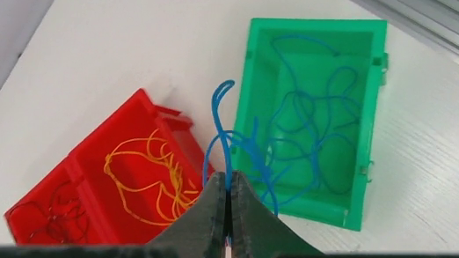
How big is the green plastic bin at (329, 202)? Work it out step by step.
Actual size ≈ 18.0 cm
Edge pixels: (291, 214), (323, 19)
Size in the image = sqrt((323 - 291)^2 + (214 - 19)^2) = 198 px
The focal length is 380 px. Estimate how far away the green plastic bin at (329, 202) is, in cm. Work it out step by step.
Distance = focal length * actual size / size in the image = 380 * 18.0 / 198 = 34.5 cm
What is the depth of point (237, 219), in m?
0.10
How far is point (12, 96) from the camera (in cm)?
58.6
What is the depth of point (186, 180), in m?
0.43
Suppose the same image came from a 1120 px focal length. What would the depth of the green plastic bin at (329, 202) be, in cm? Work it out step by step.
Distance = focal length * actual size / size in the image = 1120 * 18.0 / 198 = 101.8 cm
